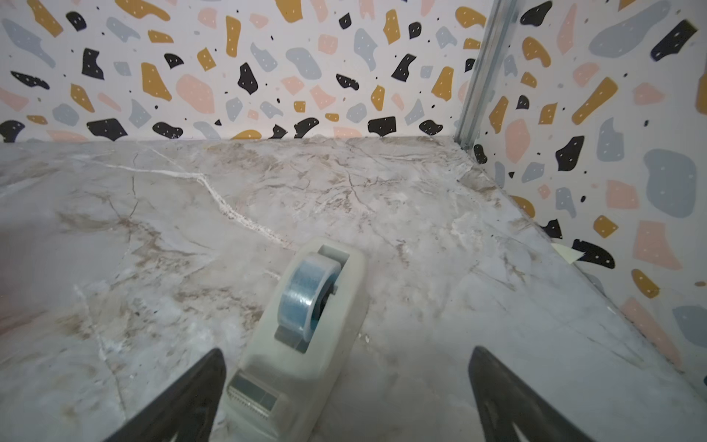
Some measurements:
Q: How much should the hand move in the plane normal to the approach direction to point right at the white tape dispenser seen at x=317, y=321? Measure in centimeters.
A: left 1.9 centimeters, down 3.0 centimeters
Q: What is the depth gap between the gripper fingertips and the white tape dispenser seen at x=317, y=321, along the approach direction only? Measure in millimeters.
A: 45 millimeters
